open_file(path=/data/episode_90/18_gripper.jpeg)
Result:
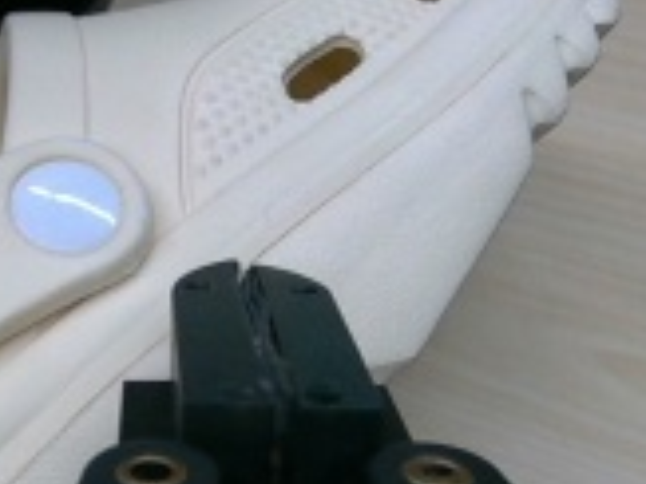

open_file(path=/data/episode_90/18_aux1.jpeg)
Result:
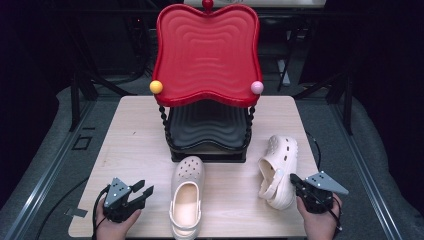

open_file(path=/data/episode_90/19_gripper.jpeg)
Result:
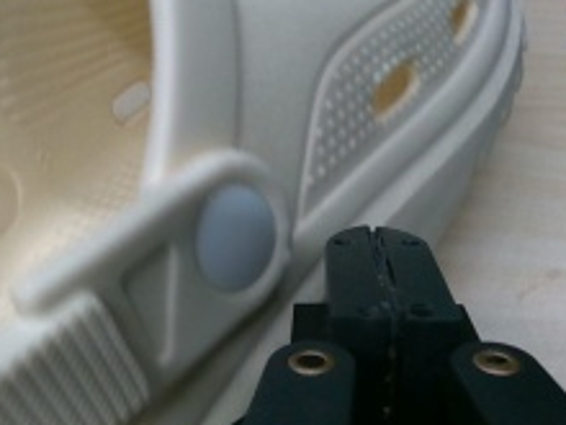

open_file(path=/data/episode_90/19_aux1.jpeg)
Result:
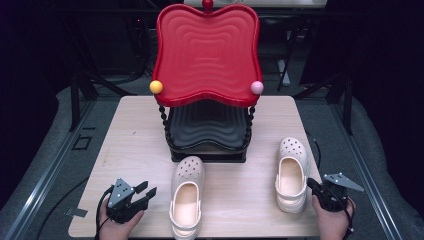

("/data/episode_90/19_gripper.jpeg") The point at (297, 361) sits 2.8 inches from the camera.
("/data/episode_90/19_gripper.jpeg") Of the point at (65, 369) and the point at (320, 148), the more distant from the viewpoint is the point at (320, 148).
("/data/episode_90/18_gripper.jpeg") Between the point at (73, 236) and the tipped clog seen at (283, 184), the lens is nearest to the point at (73, 236).
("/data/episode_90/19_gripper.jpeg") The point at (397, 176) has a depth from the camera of 5.2 inches.
